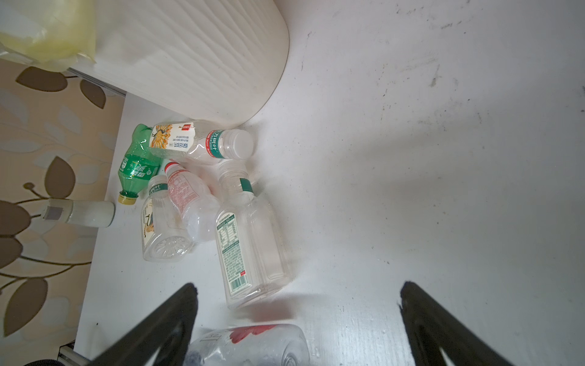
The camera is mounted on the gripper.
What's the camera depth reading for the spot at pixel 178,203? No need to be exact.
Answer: 29 centimetres
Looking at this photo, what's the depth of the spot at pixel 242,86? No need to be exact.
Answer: 28 centimetres
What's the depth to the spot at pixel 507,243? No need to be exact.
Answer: 15 centimetres
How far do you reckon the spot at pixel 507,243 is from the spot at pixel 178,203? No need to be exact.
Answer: 35 centimetres
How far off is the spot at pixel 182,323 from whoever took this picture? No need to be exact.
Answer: 8 centimetres
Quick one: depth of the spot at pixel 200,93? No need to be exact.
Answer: 26 centimetres
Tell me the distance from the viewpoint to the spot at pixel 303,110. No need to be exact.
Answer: 28 centimetres
